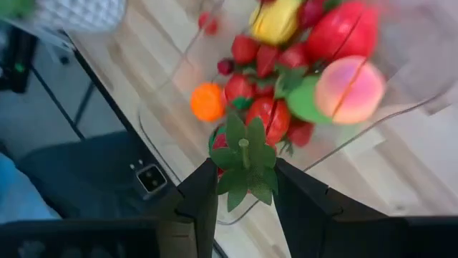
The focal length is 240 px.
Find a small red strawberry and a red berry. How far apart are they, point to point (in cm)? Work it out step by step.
Small red strawberry: pixel (239, 92), depth ≈ 26.9 cm
Red berry: pixel (210, 31), depth ≈ 30.5 cm
Gap in the image plane ≈ 9.2 cm
Depth gap = 30.5 − 26.9 = 3.6 cm
Distance = √(gap in the image plane² + depth gap²) = √(9.2² + 3.6²) = 9.9 cm
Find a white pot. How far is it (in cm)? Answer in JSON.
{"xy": [72, 15], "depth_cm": 32.1}
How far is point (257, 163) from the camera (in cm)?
10.3
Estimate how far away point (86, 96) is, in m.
1.890
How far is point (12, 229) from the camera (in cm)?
3.3
